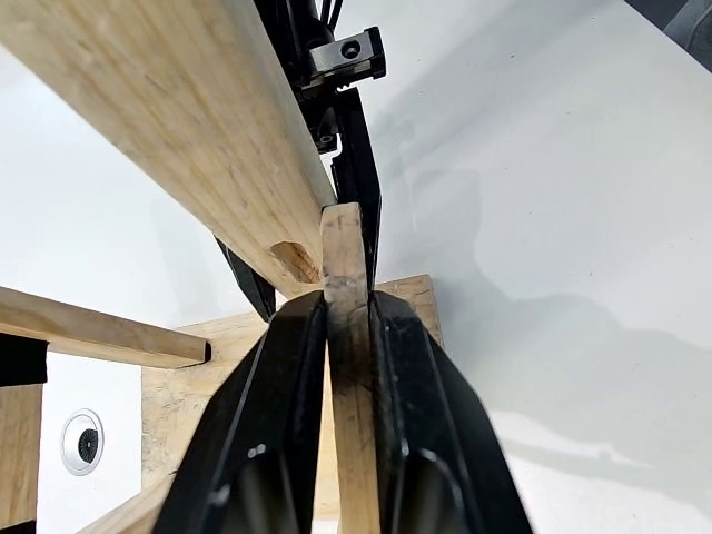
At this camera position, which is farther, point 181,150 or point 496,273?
point 496,273

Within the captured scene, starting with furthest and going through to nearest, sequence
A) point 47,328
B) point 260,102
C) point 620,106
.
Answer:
1. point 620,106
2. point 47,328
3. point 260,102

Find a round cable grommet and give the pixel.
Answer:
[81, 442]

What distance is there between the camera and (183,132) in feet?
0.245

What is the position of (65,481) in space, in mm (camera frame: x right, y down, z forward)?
(-272, 185, 312)

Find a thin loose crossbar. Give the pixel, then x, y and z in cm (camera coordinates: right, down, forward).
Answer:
(346,251), at (-0.3, -0.9, 9.6)

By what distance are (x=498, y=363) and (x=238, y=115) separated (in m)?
0.196

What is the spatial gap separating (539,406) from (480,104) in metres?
0.206

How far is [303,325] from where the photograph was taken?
0.253 ft

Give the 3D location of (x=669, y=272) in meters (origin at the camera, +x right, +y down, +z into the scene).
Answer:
(0.173, -0.007, 0.186)

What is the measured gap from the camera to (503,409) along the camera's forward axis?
0.202 metres

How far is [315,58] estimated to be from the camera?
0.122 meters

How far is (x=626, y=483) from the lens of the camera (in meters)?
0.177

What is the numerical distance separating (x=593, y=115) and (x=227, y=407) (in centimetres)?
26.5

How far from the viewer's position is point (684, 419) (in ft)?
0.566

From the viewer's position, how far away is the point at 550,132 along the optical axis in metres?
0.221

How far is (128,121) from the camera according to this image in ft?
0.231

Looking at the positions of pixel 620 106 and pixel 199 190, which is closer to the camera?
pixel 199 190

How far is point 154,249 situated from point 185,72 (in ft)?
1.003
